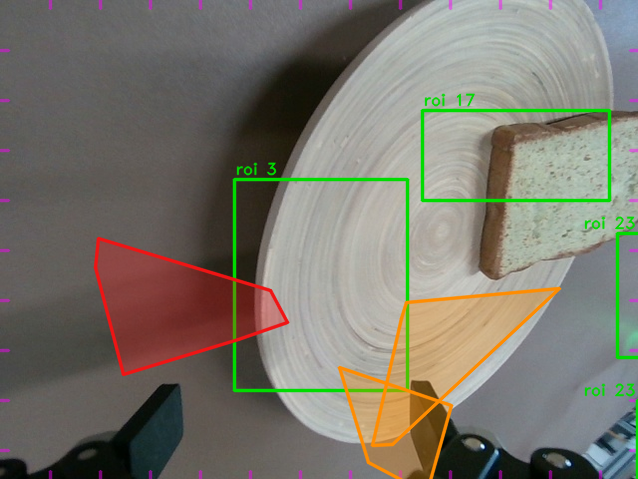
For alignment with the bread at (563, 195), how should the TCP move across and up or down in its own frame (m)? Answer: Right 0.183 m, then up 0.087 m.
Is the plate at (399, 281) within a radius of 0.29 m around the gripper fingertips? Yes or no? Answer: Yes.
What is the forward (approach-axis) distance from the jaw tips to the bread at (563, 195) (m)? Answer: 0.119 m.
